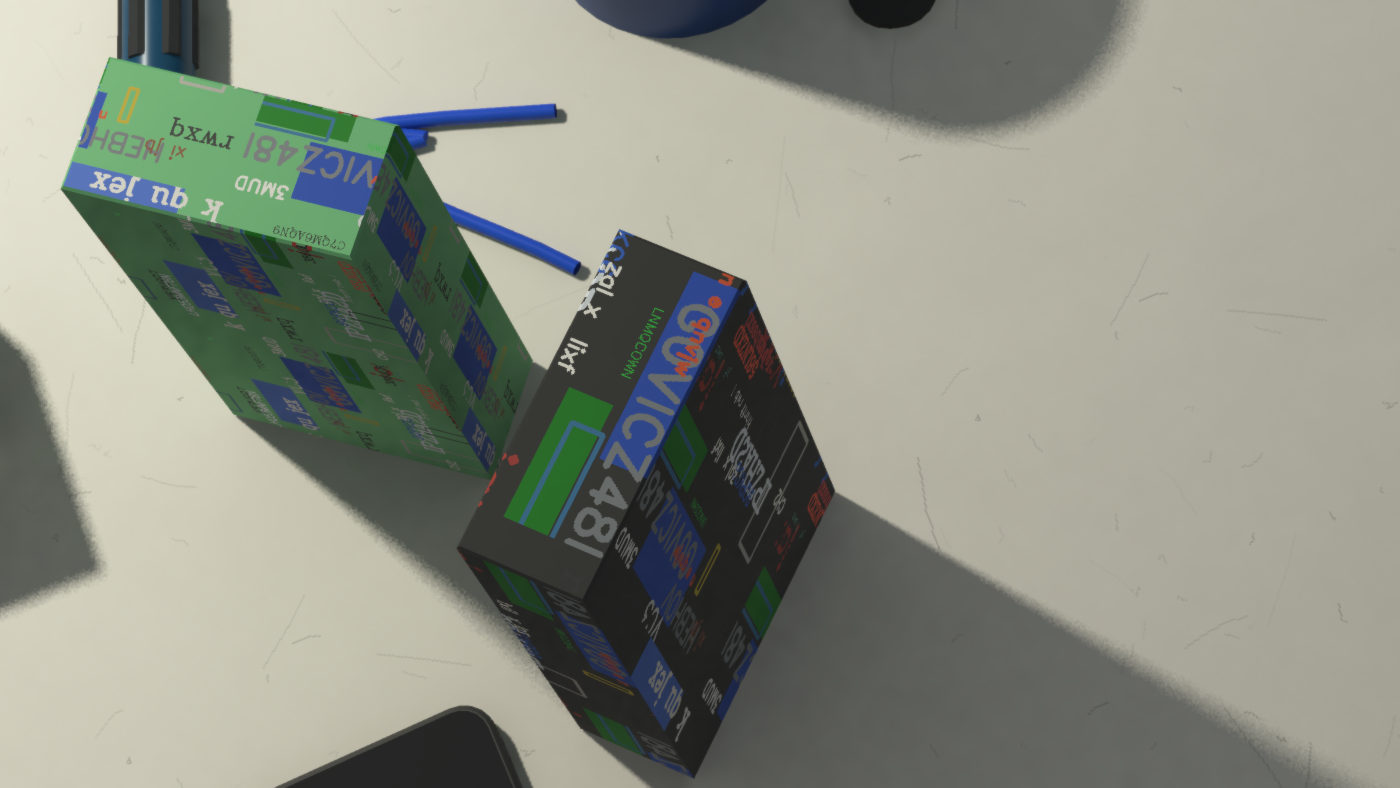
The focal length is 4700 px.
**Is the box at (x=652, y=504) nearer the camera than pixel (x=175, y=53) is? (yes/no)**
Yes.

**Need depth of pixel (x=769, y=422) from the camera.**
1.24 meters.

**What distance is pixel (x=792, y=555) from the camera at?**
1.32 meters.

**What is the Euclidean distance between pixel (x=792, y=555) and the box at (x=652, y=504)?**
0.15 meters.

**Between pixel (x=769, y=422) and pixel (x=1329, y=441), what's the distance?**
0.17 meters.

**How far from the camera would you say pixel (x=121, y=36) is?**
1.40 meters.

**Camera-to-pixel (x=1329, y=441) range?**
1.31 meters.

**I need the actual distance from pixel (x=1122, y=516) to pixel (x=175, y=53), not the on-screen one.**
0.31 meters.

